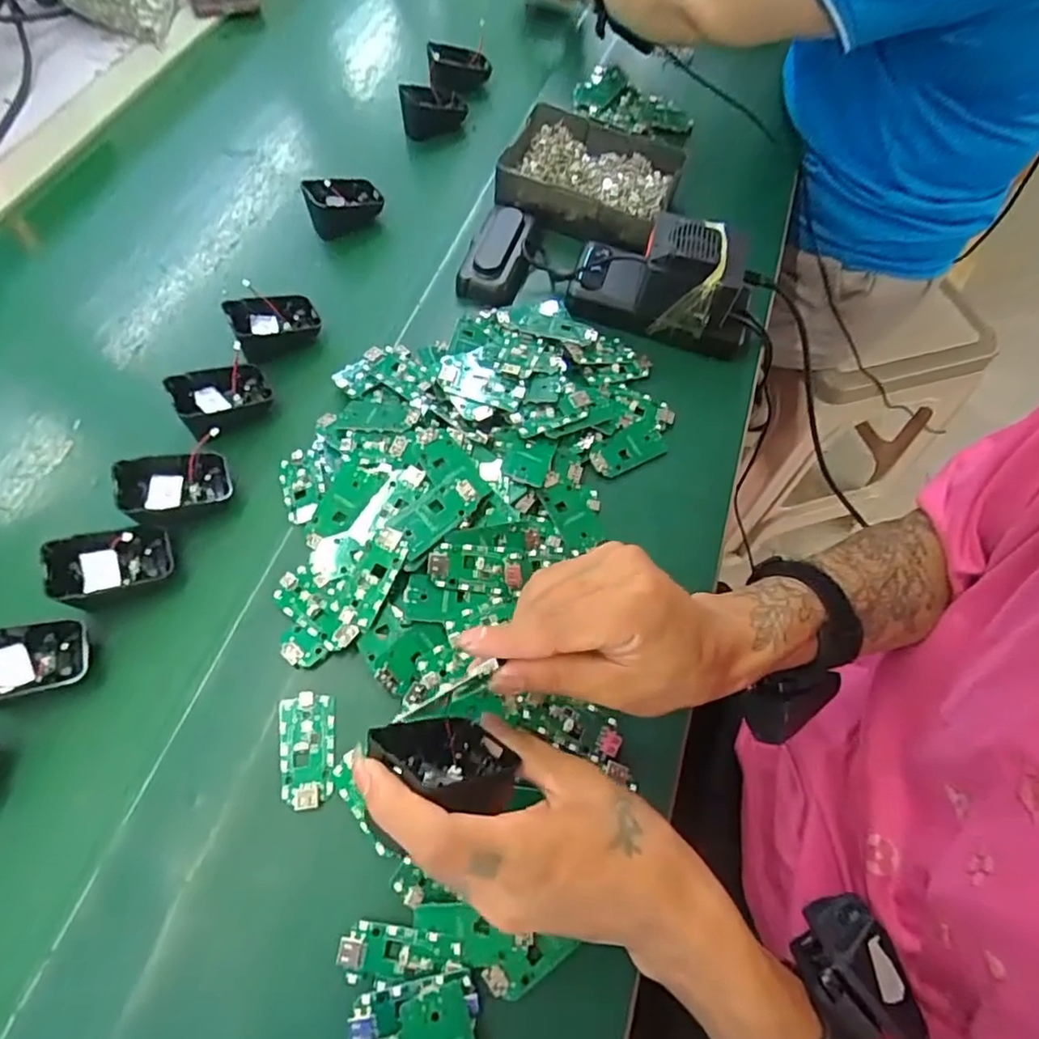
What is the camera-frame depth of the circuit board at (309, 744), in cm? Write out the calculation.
Edge pixels: (306, 691), (305, 811)
Physical size across the view ≈ 7.1 cm
Size in pixels = √((306 − 305)² + (811 − 691)²) = 120 px
Focal length ≈ 610 px
Depth = focal length × physical size / size in pixels = 610 × 7.1 / 120 = 36.1 cm
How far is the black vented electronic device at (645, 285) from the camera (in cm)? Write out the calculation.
Edge pixels: (568, 283), (745, 335)
Physical size across the view ≈ 15.1 cm
Size in pixels = √((745 − 568)² + (335 − 283)²) = 184 px
Depth = focal length × physical size / size in pixels = 610 × 15.1 / 184 = 50.1 cm
